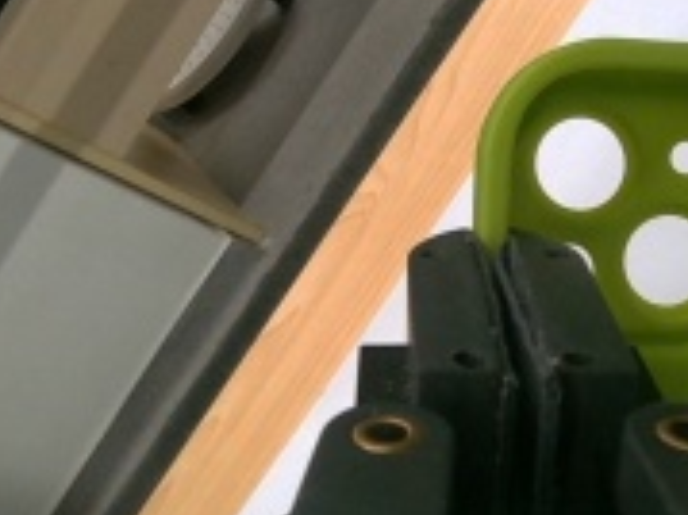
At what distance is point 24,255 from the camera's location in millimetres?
1396

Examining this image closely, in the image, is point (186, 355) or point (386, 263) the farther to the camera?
point (186, 355)

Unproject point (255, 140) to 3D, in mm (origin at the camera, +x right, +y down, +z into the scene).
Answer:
(-185, -252, 1806)

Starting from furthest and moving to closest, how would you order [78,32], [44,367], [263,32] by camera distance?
[263,32] → [44,367] → [78,32]

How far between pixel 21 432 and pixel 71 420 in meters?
0.09

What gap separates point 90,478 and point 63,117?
703 millimetres

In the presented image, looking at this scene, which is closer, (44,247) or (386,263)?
(386,263)

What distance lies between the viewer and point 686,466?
64mm

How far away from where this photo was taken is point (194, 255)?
61.06 inches

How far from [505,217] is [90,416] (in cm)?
160.2

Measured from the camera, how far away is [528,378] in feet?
0.26

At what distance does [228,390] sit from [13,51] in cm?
96.0

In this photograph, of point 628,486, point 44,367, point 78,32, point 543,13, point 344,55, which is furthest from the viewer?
point 344,55

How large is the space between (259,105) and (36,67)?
0.61 m

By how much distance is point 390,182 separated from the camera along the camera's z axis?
1.608 feet

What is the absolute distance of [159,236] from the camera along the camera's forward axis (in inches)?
59.02

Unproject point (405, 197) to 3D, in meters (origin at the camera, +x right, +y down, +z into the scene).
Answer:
(0.036, -0.034, 0.476)

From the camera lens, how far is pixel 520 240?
97 mm

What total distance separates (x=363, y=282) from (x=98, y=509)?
1.37 metres

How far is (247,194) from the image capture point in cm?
174.7

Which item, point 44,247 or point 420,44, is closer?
point 44,247

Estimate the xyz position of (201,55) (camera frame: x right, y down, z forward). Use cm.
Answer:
(-31.0, -44.7, 186.6)

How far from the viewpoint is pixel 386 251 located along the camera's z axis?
469 millimetres
